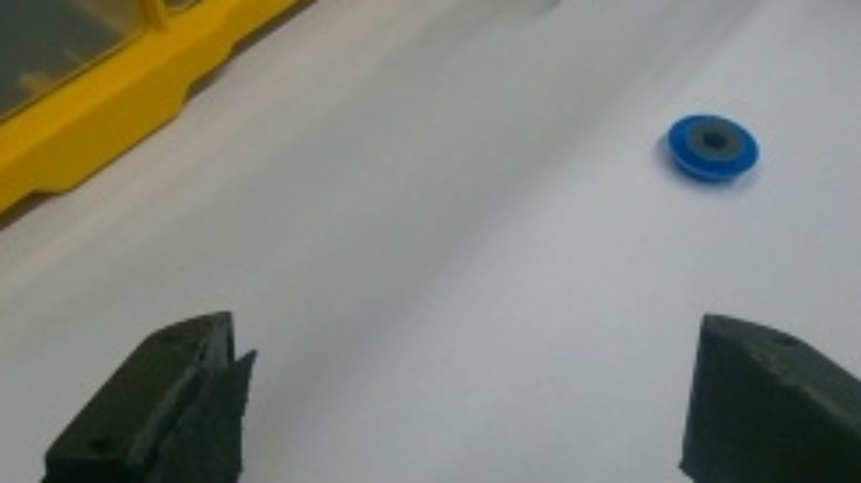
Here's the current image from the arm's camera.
width check, the blue disc vs 50 millimeters: is it wider

No

Depth estimate for the blue disc, please. Reply in plain English.

The z-distance from the camera to the blue disc is 254 millimeters.

